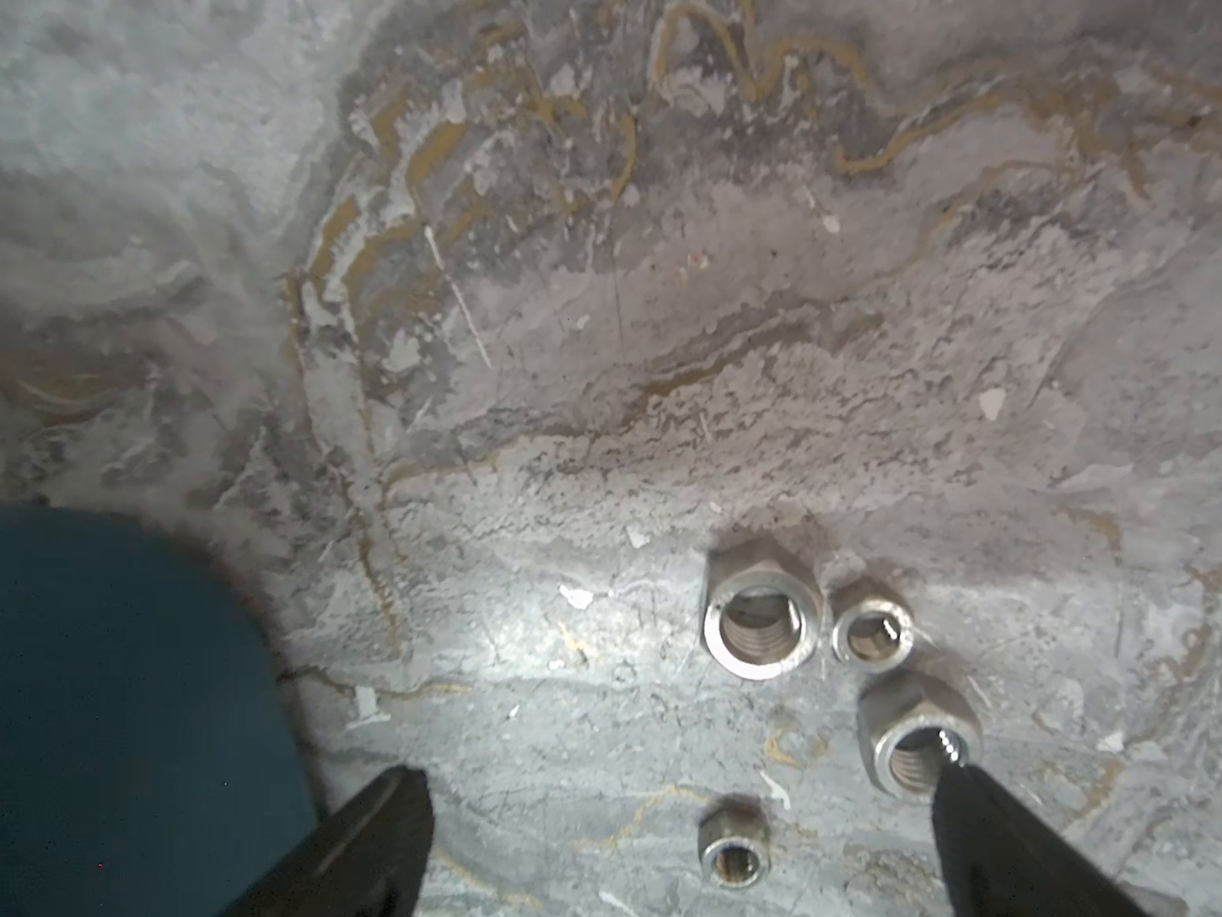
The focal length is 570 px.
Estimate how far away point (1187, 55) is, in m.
0.096
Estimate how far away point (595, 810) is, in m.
0.141
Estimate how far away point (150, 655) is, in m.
0.099
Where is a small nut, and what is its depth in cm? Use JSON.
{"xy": [733, 833], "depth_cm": 13.6}
